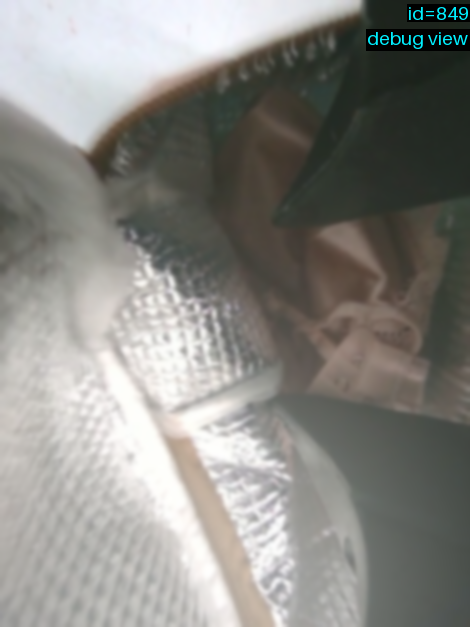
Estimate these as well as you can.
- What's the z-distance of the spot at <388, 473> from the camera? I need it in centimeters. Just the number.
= 7.8
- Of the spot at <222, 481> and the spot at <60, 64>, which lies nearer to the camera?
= spot at <222, 481>
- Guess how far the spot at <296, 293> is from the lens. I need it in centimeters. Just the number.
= 16.7
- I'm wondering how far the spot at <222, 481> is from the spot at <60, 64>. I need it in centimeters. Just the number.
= 23.1
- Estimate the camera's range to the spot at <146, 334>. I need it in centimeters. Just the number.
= 13.2
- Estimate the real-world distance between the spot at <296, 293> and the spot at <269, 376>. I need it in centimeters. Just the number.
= 4.4
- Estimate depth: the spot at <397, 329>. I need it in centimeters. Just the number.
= 15.1
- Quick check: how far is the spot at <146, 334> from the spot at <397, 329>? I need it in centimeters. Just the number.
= 9.7
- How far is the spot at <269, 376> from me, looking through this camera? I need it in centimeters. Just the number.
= 13.8
